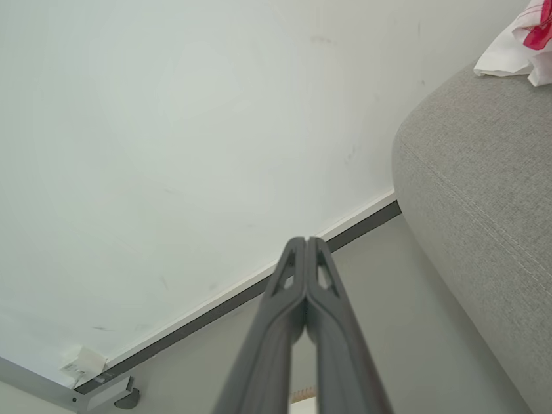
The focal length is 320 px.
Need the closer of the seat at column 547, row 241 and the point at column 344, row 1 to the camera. the seat at column 547, row 241
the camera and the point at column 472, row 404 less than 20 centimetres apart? no
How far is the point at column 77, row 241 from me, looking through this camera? around 78.6 centimetres
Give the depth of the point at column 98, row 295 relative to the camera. around 87.5 centimetres
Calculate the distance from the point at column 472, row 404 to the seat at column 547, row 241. around 35.6 centimetres
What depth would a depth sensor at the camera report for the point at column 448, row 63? around 60.1 centimetres
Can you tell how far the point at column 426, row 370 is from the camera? around 48.3 centimetres
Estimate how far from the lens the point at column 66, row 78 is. around 60.8 centimetres
